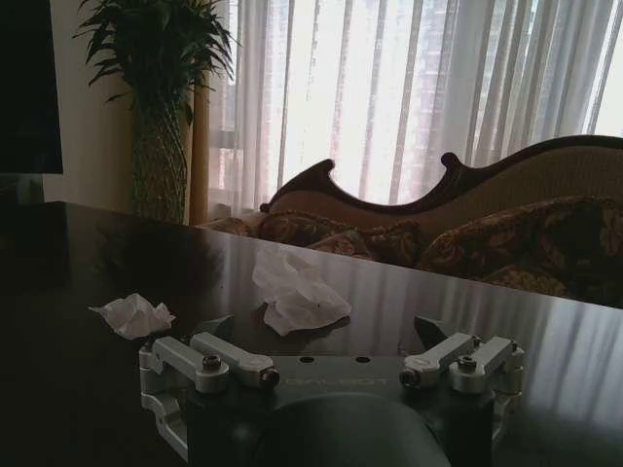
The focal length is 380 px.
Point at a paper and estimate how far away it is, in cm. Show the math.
Position in the image: (130, 315)
Endpoints: (127, 297), (139, 336)
Apparent span = sqrt((139 - 127)^2 + (336 - 297)^2) = 41 px
Physical span ≈ 3.1 cm
Depth = focal length * physical span / apparent span = 380 * 3.1 / 41 = 28.7 cm
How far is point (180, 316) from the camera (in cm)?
33.9
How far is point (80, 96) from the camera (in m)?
2.41
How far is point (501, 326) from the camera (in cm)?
38.0
